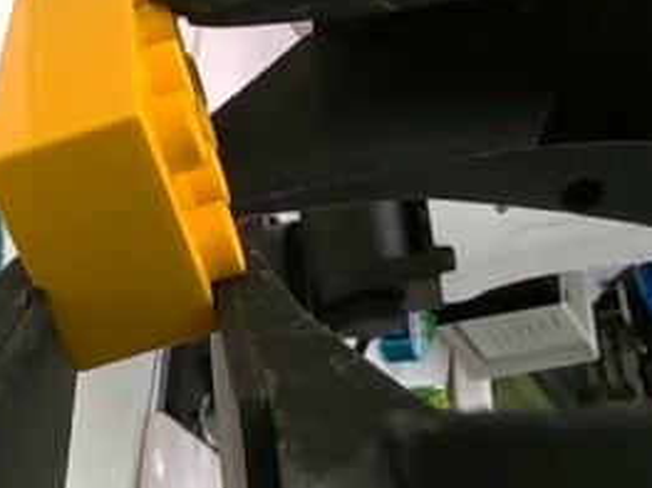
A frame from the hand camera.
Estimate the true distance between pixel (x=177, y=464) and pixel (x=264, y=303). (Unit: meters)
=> 0.428 m
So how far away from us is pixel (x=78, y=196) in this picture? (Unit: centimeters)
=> 11.1 cm
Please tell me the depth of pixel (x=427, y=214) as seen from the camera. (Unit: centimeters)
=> 53.6 cm
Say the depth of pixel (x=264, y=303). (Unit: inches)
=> 4.4 in
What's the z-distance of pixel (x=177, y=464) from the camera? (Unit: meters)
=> 0.518 m
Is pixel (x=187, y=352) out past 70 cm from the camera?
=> no
